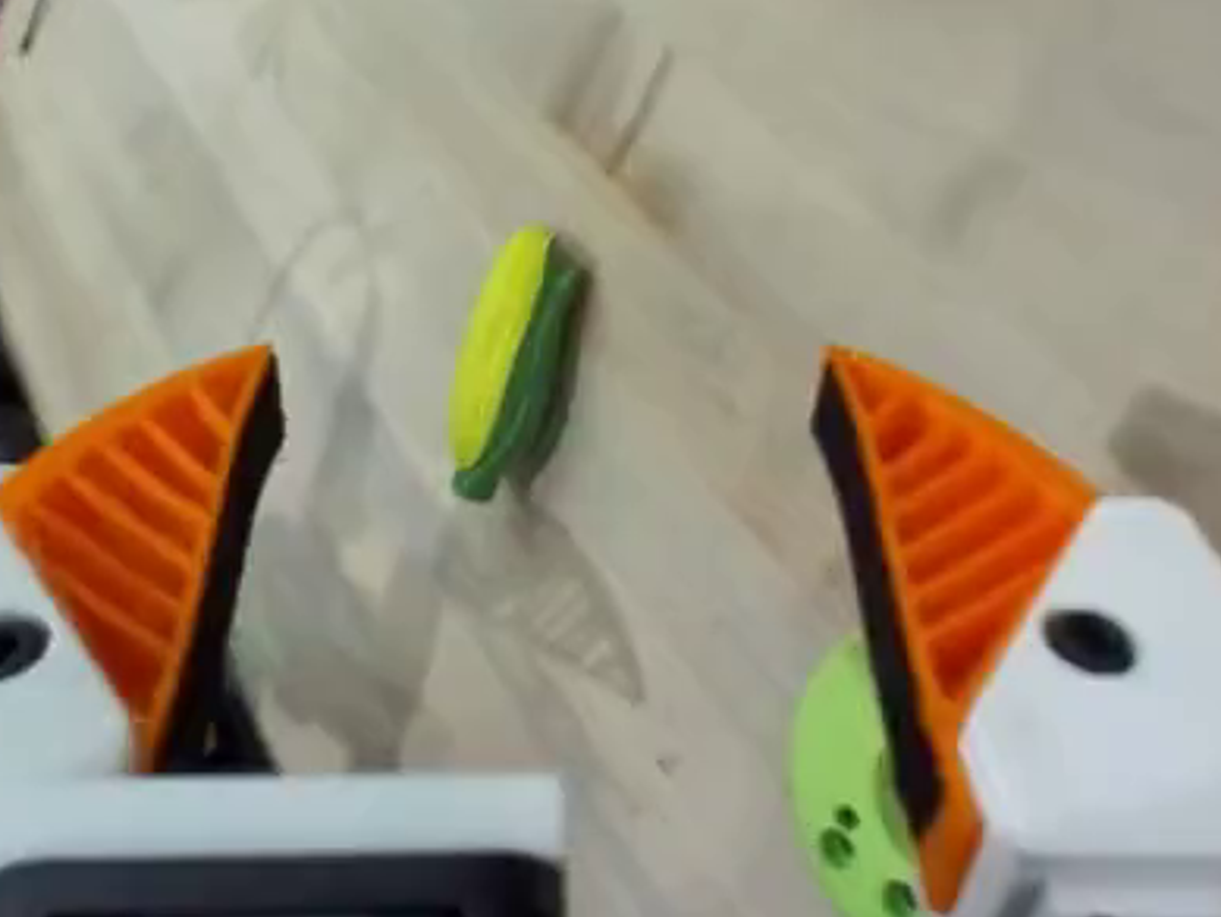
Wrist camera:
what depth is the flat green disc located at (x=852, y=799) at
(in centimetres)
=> 28.2 centimetres.
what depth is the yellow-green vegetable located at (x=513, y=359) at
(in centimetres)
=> 37.2 centimetres.
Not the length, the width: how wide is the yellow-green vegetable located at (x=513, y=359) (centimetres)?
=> 3.9 centimetres.
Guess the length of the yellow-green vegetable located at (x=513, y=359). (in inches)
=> 3.7 inches.
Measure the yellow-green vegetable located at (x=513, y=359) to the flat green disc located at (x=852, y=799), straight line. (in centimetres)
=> 16.3 centimetres.
